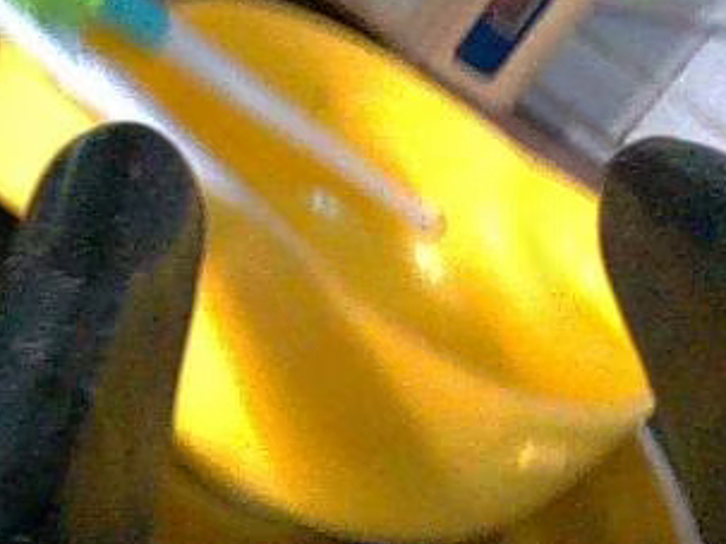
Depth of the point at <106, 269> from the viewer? ~2.9 in
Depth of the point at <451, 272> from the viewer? ~9.0 in
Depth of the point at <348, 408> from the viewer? ~5.6 in
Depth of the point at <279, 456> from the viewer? ~5.7 in
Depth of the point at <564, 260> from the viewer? ~8.4 in
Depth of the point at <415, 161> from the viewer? ~8.9 in
